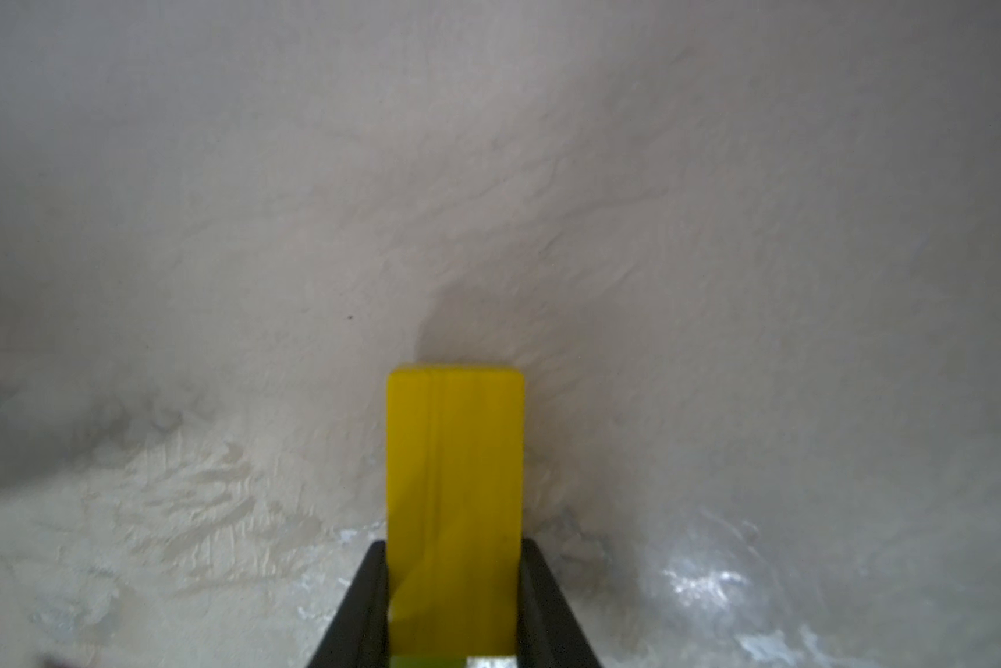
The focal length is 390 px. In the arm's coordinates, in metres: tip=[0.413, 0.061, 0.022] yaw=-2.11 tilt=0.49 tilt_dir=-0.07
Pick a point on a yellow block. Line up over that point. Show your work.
Yellow block: at (455, 460)
Where the gripper would land: (459, 570)
Offset right in the image ≈ 0.000 m
Offset up in the image ≈ 0.028 m
Image right, in the arm's axes = (cos(yaw), sin(yaw)) = (cos(-2.11), sin(-2.11)) = (-0.513, -0.858)
Image up, in the arm's axes = (-sin(yaw), cos(yaw)) = (0.858, -0.513)
Move = offset right × image right + offset up × image up = 0.000 × (-0.513, -0.858) + 0.028 × (0.858, -0.513) = (0.024, -0.014) m
Goal = tip + move = (0.413, 0.061) + (0.024, -0.014) = (0.437, 0.047) m
Length of the move = √(0.024² + (-0.014)²) = 0.028 m
Lined up before moving (within 0.02 m)? 0.028 ≥ 0.02, so no
